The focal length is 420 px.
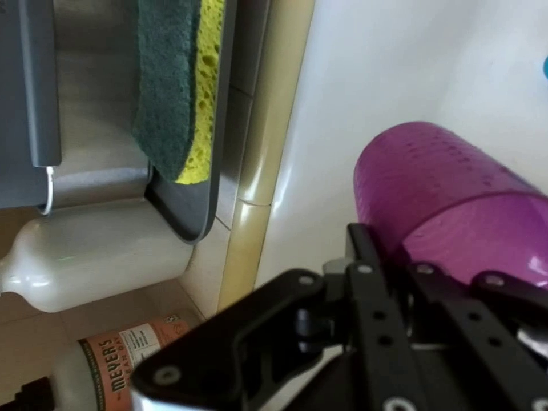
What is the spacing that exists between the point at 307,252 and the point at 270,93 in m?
0.145

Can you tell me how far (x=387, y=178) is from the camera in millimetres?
157

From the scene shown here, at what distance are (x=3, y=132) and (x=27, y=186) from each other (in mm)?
41

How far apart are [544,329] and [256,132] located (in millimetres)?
234

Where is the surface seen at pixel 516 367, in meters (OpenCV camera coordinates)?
(0.046, 0.030, 0.077)

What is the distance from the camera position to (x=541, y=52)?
30.5 cm

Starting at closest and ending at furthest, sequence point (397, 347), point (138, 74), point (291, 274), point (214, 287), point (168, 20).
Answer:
point (397, 347) < point (291, 274) < point (168, 20) < point (138, 74) < point (214, 287)

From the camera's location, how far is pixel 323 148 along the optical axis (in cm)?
32.0

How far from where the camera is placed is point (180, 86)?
8.94 inches

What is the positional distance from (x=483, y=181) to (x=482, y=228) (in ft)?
0.146

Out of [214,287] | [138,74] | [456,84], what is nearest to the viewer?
[138,74]

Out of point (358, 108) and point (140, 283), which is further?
point (140, 283)

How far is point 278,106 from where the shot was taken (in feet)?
0.960

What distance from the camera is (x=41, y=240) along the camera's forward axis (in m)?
0.333

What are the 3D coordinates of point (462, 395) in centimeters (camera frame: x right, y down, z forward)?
(3.7, 3.7, 8.0)

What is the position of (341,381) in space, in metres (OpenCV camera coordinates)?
(0.014, 0.036, 0.085)

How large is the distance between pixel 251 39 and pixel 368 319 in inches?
9.42

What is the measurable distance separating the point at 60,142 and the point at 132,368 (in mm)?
200

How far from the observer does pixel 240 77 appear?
0.990 feet

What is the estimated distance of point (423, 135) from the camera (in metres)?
0.166

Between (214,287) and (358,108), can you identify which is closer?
(358,108)

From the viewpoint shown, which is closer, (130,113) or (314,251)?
(130,113)

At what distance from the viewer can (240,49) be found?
29.5 cm
